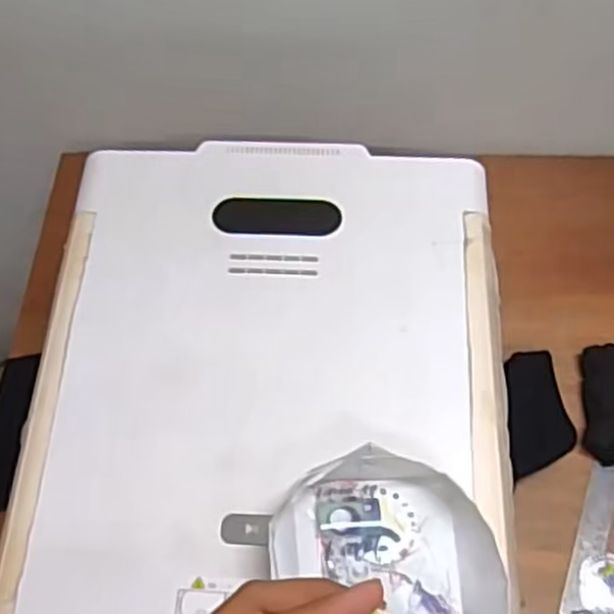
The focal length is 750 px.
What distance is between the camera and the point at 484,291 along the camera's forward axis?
684 mm

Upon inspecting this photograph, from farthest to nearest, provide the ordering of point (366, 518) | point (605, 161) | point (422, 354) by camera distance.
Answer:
1. point (605, 161)
2. point (422, 354)
3. point (366, 518)

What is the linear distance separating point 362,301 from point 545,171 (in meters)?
0.419

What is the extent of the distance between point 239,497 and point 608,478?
40.1 centimetres

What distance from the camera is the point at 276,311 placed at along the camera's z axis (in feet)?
2.214

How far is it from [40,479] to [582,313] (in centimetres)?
60.7

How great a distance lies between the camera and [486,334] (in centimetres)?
66.7

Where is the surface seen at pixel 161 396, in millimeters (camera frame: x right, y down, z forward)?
(-126, 77, 639)

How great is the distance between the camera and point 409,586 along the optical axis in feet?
1.790

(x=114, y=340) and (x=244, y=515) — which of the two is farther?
(x=114, y=340)

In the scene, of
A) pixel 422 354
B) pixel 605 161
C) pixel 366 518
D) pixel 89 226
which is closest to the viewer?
pixel 366 518

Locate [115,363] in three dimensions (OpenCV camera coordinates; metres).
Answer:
(-0.168, 0.050, 0.648)

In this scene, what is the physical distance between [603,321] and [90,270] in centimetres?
56.4

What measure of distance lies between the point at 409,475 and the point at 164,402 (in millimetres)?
216

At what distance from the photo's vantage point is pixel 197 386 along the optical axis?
2.107 ft

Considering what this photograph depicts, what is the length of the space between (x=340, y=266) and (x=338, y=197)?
0.077 metres

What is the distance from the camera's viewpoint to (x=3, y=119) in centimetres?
191.7

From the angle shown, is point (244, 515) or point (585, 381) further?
point (585, 381)

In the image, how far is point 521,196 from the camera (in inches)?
37.15

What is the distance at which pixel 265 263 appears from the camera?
70.2cm

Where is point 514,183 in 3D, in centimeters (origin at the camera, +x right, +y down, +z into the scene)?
(25.5, -15.2, 94.7)

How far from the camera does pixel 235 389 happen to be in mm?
640
